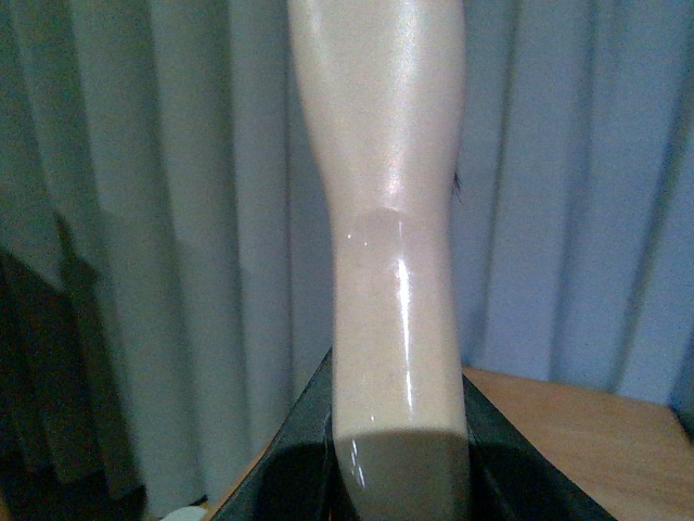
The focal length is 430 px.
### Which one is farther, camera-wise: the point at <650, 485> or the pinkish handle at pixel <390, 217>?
The point at <650, 485>.

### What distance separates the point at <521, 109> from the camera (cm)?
About 51.5 centimeters.

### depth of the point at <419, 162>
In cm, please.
About 8.1 centimeters.

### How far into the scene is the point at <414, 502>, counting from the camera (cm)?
About 6.5 centimeters.

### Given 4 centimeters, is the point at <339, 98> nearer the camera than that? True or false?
False.

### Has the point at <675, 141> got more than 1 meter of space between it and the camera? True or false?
False.

